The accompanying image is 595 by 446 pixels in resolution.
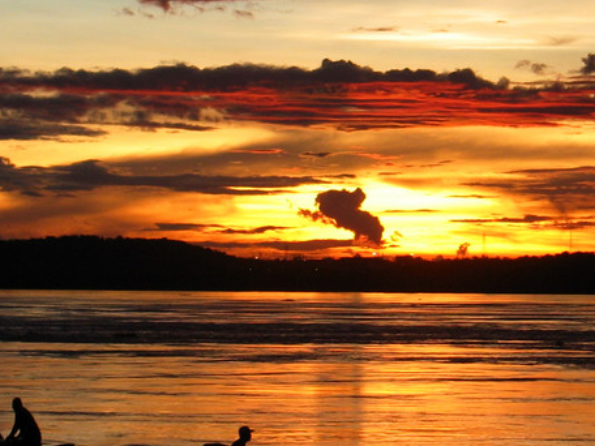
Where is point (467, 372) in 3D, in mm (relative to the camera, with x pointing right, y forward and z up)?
(9617, 74242, -8444)

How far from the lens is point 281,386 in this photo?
214 feet

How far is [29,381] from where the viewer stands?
219 feet

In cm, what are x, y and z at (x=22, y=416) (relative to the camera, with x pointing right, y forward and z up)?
(-687, 3327, -486)

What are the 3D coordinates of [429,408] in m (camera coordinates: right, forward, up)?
(5.36, 53.21, -7.53)

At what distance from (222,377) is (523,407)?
2126 centimetres

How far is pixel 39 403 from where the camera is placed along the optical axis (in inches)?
2152

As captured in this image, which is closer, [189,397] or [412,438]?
[412,438]

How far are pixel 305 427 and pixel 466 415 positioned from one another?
710 cm

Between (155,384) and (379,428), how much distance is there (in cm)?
2089

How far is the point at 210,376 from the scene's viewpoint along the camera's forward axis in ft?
233

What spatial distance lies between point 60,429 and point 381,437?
35.9 feet

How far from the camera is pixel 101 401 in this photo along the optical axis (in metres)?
55.3

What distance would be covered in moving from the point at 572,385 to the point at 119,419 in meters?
27.0

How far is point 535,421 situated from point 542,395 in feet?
36.6

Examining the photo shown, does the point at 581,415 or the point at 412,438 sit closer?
the point at 412,438

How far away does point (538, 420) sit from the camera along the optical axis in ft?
161

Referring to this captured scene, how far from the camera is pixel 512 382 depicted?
66883 mm

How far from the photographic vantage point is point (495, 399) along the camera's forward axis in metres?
56.9

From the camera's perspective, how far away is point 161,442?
41709 mm
